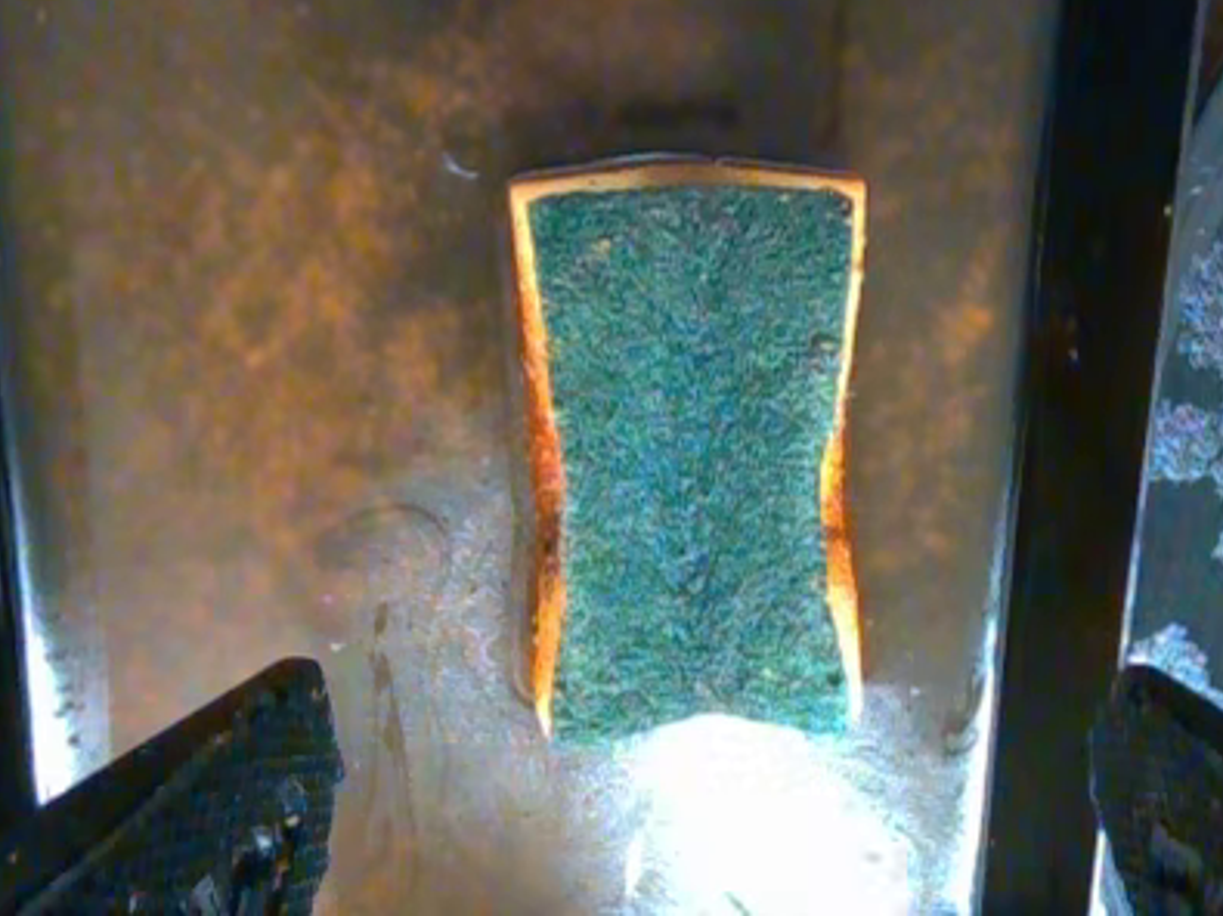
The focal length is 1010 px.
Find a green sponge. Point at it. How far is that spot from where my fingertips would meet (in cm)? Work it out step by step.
Where the fingertips would meet: pixel (706, 717), depth ≈ 9.5 cm
Green sponge: pixel (685, 261), depth ≈ 14.4 cm
Forward = object depth - fingertip depth = 14.4 - 9.5 = 4.9 cm
Right of the fingertips ≈ -0.4 cm
Down from the fingertips ≈ -4.8 cm
Distance = √(forward² + right² + down²) = √(4.9² + (-0.4)² + (-4.8)²) = 6.9 cm
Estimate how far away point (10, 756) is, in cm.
17.2
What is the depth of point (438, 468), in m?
0.176
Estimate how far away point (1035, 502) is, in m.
0.179
